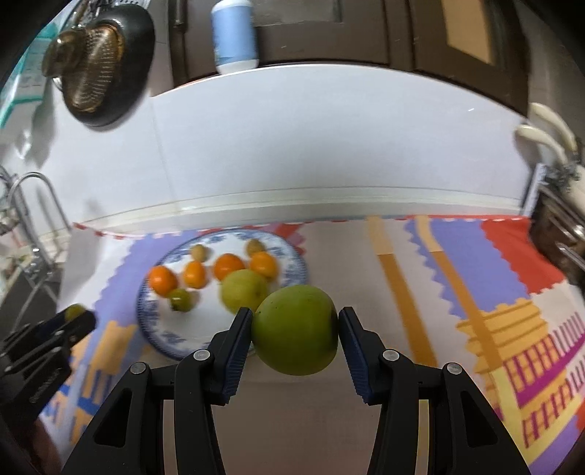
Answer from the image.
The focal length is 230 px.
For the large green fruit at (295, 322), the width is 1.7 in.
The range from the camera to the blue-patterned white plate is 8.1 in.
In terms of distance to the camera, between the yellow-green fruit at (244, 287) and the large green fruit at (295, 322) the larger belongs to the yellow-green fruit.
